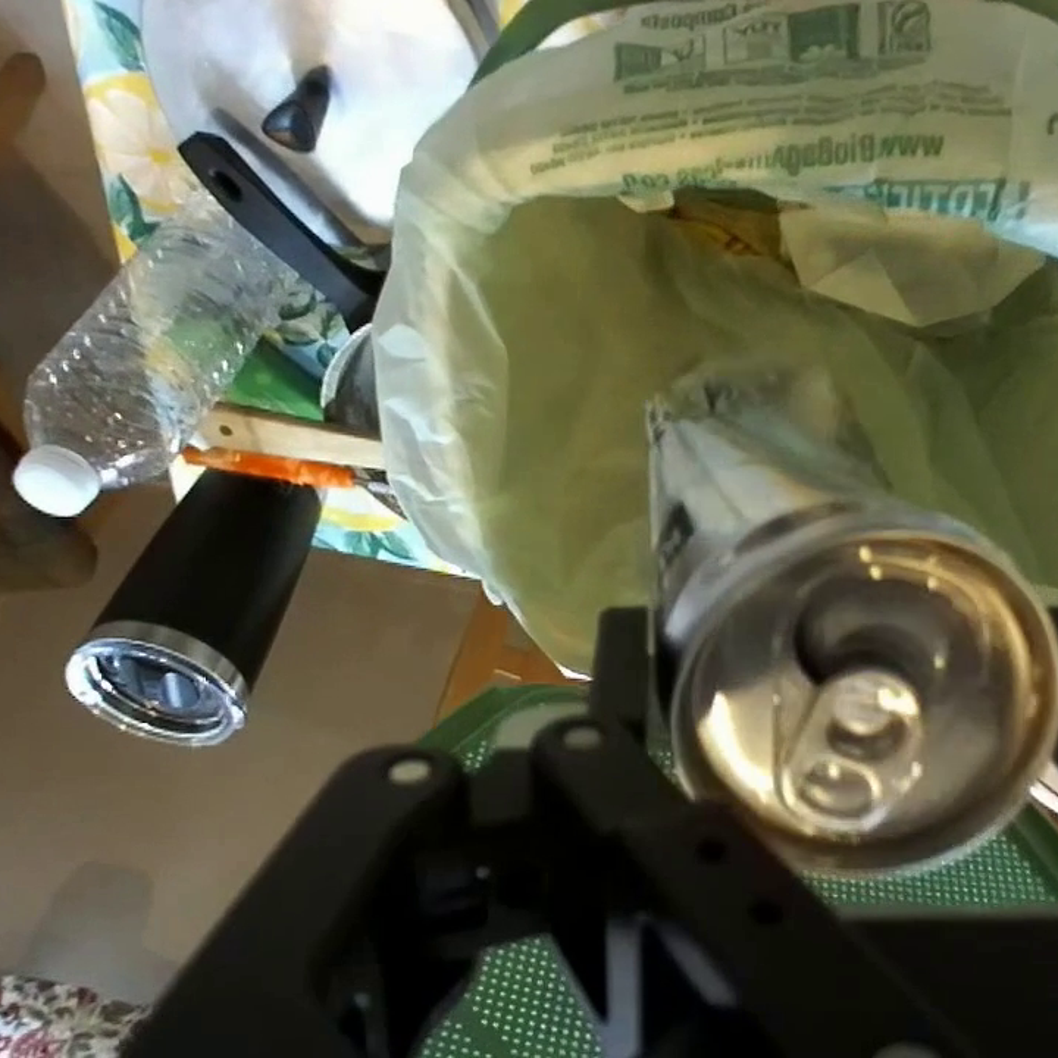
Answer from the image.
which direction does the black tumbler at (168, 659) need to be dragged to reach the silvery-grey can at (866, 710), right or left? right
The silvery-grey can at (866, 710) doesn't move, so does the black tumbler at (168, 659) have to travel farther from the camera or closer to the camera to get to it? closer
